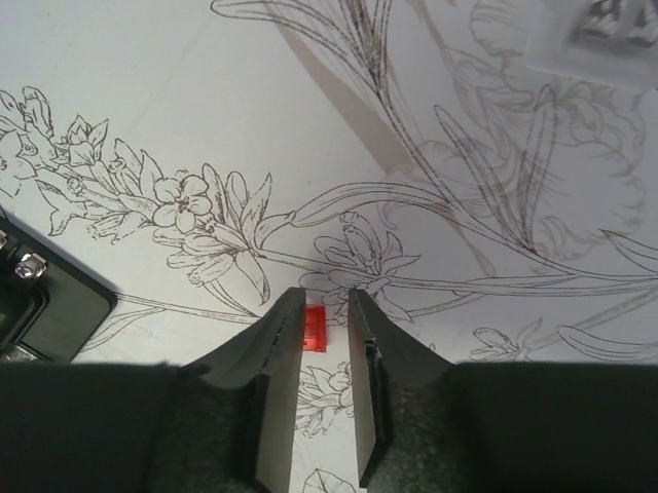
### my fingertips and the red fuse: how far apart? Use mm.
19

